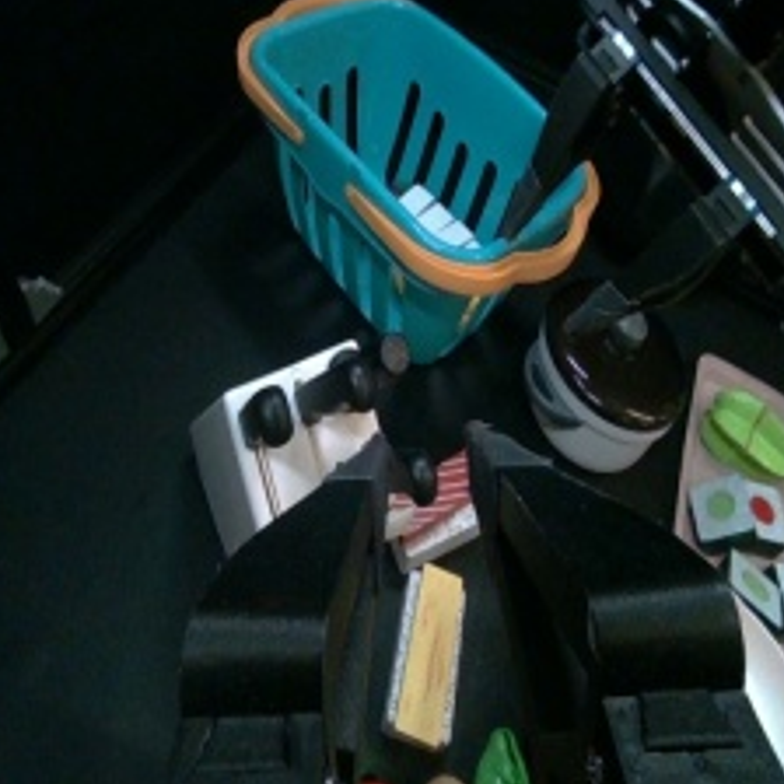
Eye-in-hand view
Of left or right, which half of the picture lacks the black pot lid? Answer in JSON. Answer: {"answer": "left"}
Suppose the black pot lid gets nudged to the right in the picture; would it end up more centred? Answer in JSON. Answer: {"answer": "no"}
